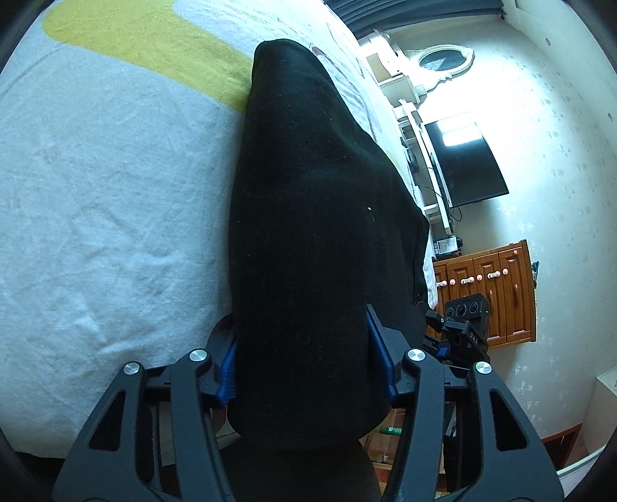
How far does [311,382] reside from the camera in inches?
3.30

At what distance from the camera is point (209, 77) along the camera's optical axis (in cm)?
12.1

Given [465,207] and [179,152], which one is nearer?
[179,152]

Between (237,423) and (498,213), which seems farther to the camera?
(498,213)

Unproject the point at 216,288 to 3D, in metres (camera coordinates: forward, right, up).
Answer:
(0.106, -0.043, -0.018)

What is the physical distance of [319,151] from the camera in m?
0.117

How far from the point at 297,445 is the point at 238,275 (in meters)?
0.076

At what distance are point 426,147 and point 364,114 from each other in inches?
64.26

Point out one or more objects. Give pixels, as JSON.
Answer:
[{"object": "bed", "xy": [96, 212]}]

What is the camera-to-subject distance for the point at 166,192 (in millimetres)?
92

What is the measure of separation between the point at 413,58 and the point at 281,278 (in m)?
3.185

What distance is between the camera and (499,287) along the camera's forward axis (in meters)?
1.113

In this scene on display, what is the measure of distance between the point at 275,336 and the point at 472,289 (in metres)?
1.559

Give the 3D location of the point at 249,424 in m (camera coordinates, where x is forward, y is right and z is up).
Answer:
(0.076, -0.024, -0.071)

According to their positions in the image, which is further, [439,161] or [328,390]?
[439,161]

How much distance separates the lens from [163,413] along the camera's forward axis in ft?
0.225

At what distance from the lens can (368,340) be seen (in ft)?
0.328

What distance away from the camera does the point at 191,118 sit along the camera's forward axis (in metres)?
0.108
